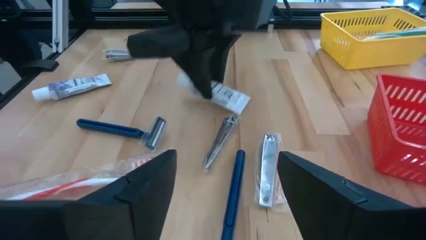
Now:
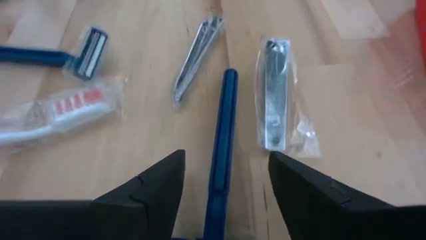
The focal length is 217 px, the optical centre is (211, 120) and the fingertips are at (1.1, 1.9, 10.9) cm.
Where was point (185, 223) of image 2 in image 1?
out of view
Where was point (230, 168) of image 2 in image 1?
[237, 211]
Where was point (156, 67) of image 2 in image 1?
[193, 143]
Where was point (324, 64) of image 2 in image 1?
[303, 150]
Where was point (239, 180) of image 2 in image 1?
[242, 227]
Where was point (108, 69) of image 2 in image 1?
[164, 142]
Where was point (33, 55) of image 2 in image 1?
[119, 129]
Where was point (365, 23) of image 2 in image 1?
[334, 124]
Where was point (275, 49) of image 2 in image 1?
[270, 140]
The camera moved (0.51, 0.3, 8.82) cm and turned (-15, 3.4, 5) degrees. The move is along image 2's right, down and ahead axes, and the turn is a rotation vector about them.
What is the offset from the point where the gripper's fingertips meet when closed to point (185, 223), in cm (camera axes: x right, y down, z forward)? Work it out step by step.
Match in image 1: out of view, so can't triangulate
Depth ≈ 10.8 cm
Right of the camera = (x − centre x) × depth / focal length = (185 − 211) × 10.8 / 217 = -1.3 cm
Down from the camera = (y − centre y) × depth / focal length = (223 − 120) × 10.8 / 217 = 5.1 cm
Offset = (right, down, depth) − fingertips = (-1.3, 5.1, 10.8) − (1.1, 1.9, 10.9) = (-2.4, 3.2, -0.1) cm
Is that point where the fingertips would close? no
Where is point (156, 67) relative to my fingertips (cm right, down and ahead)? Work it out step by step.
Match in image 1: (193, 143)
Lens distortion: small
Without the rotation = (193, 143) rotated by (15, -3.4, -5) degrees = (179, 88)
Shift in x = 179 − 156 = 23 px
Pixels from centre = 179 − 211 = -32 px
Depth = (focal length × move right − pixels from centre × move ahead) / shift = (217 × 0.51 − (-32) × 8.82) / 23 = (110.67 − (-282.24)) / 23 = 392.91 / 23 = 17.1 cm
Right of the camera = (x − centre x) × depth / focal length = (156 − 211) × 17.1 / 217 = -4.3 cm
Down from the camera = (y − centre y) × depth / focal length = (67 − 120) × 17.1 / 217 = -4.2 cm
Offset = (right, down, depth) − fingertips = (-4.3, -4.2, 17.1) − (1.1, 1.9, 10.9) = (-5.4, -6.1, 6.2) cm
Is that point where the fingertips would close? no
